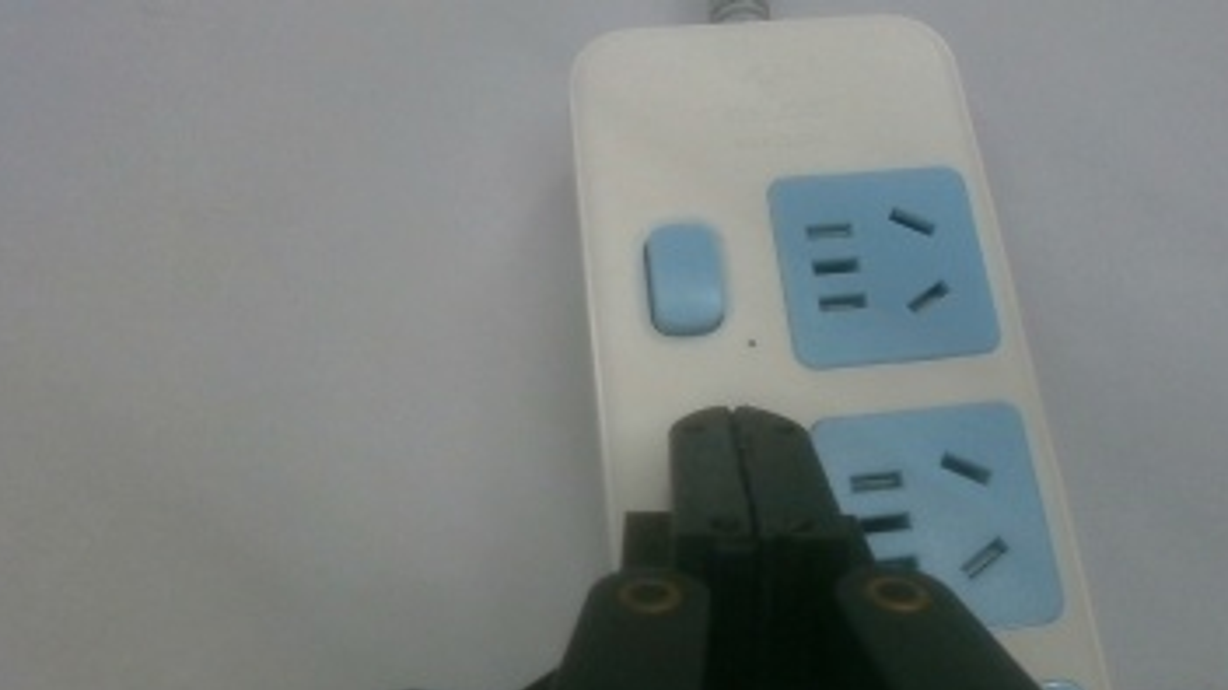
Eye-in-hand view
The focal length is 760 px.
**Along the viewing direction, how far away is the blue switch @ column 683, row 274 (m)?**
~0.122 m.

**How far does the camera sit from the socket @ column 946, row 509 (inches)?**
~4.5 in.

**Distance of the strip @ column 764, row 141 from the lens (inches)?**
~5.2 in.

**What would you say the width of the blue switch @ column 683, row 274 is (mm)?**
~12 mm.

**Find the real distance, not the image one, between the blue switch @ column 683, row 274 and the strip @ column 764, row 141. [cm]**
~3.0 cm.

